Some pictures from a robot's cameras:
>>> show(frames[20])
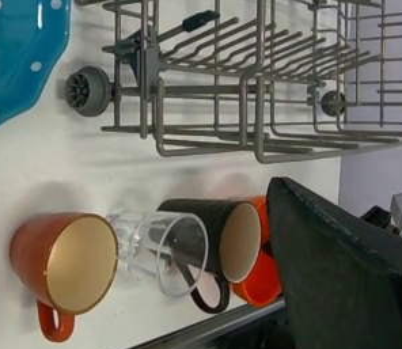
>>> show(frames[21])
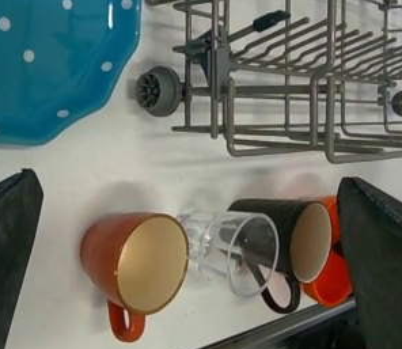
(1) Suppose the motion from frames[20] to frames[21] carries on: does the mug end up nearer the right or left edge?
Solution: right
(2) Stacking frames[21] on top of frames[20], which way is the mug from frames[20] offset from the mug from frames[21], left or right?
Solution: left
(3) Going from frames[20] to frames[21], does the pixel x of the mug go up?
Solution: yes
